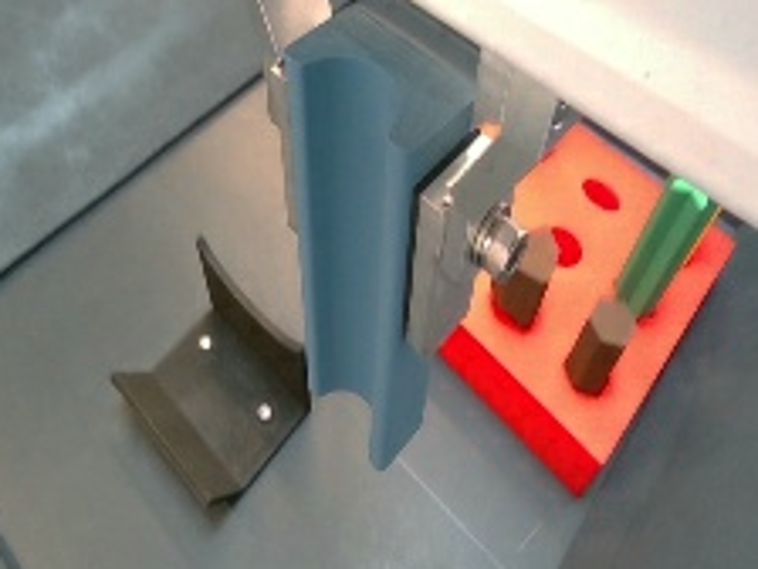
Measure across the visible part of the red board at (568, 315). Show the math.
Real span ≈ 23.7 cm
Edge pixels: (506, 421), (651, 176)
Span in pixels = √((651 - 506)² + (421 - 176)²) = 285 px
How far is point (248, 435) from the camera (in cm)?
43.0
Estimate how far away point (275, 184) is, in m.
0.555
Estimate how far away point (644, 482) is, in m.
0.392
